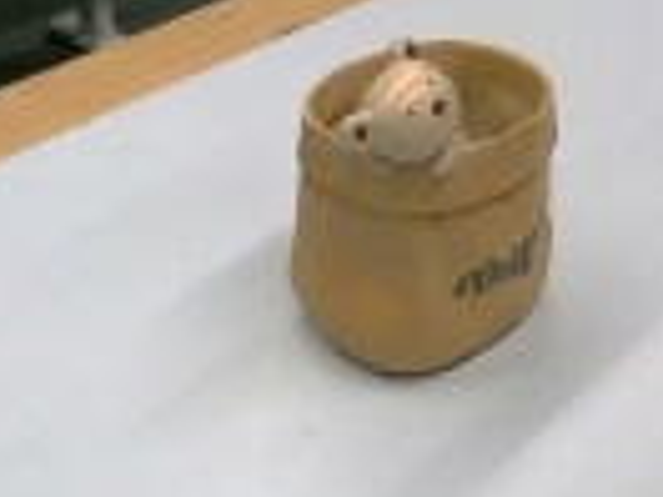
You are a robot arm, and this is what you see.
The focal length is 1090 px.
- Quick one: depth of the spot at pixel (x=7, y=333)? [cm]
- 37.4 centimeters
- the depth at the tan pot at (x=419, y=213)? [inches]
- 12.2 inches
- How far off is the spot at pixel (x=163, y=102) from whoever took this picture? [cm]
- 50.1 centimeters
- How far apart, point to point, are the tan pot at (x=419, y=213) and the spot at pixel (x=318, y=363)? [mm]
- 71 millimeters
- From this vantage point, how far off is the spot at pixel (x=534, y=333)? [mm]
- 358 millimeters
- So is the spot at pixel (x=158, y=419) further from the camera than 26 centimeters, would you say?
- yes
